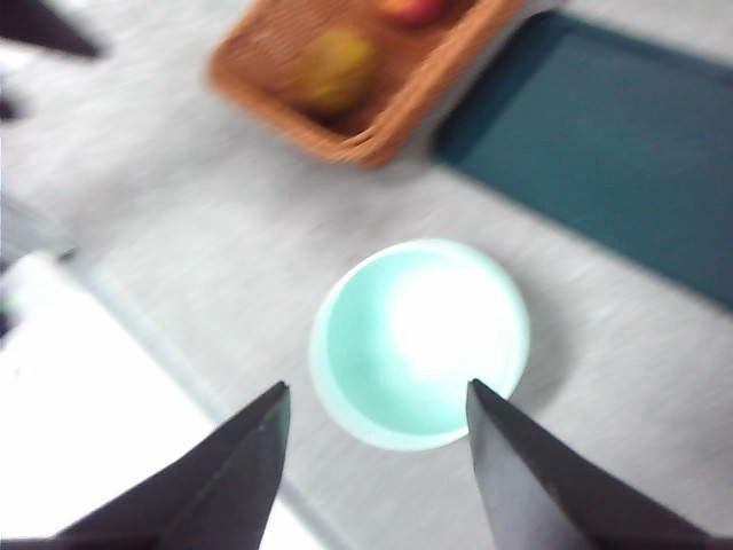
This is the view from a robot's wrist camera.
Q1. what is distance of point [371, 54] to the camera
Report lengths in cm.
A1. about 40.6 cm

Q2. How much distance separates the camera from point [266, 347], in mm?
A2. about 381 mm

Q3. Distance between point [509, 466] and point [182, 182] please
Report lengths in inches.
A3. about 17.5 in

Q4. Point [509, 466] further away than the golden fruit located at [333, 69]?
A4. no

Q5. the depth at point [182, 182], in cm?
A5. about 47.1 cm

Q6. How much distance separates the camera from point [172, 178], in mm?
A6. about 478 mm

